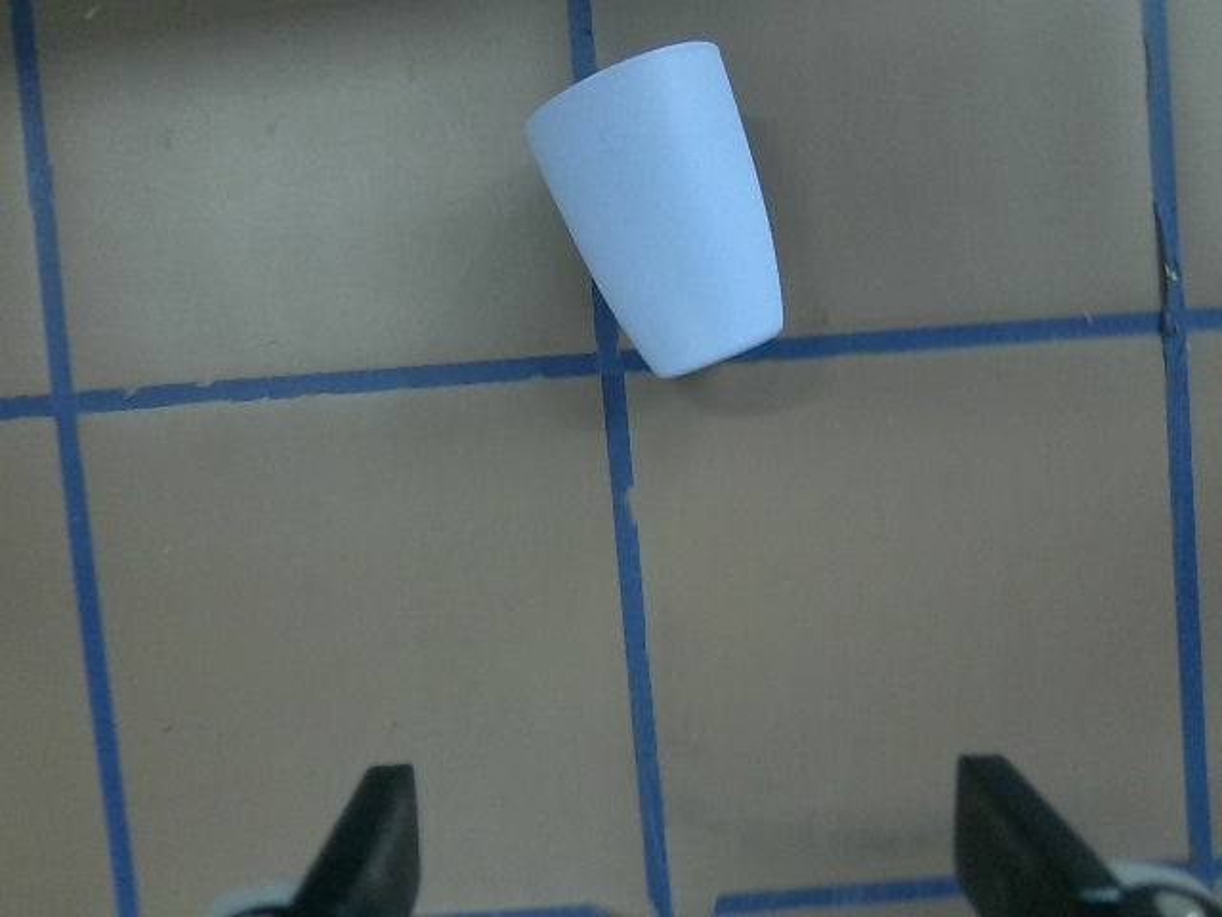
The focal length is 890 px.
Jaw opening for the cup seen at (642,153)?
7.1 cm

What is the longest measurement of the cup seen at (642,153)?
10.9 cm

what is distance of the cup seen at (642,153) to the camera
30.8 cm

